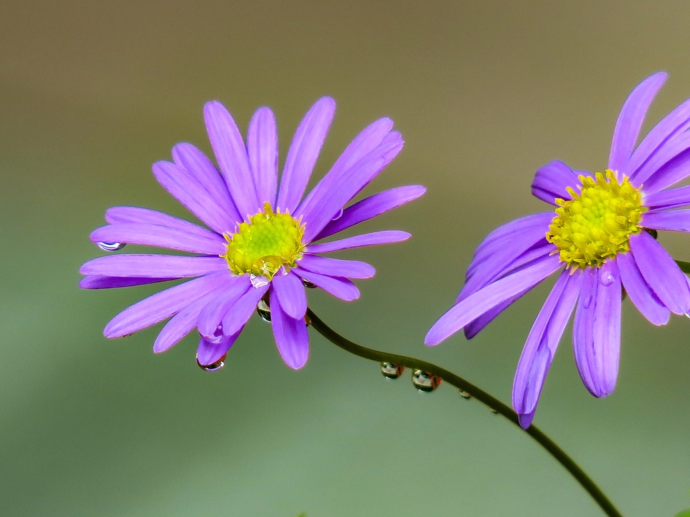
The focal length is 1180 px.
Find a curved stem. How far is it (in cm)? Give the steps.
Pixel: (475, 394)
Edges: (308, 309), (618, 511)
Size in the image = sqrt((618 - 308)**2 + (511 - 309)**2) = 370 px
Actual size ~ 2.6 cm
Distance = focal length * actual size / size in the image = 1180 * 2.6 / 370 = 8.3 cm
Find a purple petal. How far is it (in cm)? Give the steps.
Pixel: (543, 345)
Edges: (519, 424), (569, 272)
Size in the image = sqrt((569 - 519)**2 + (424 - 272)**2) = 160 px
Actual size ~ 1.1 cm
Distance = focal length * actual size / size in the image = 1180 * 1.1 / 160 = 8.1 cm
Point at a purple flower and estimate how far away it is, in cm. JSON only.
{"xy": [609, 239], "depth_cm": 9.0}
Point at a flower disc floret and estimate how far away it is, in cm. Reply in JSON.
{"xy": [595, 221], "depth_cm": 9.1}
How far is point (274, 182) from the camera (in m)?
0.098
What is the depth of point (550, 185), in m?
0.096
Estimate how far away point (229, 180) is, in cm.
9.8
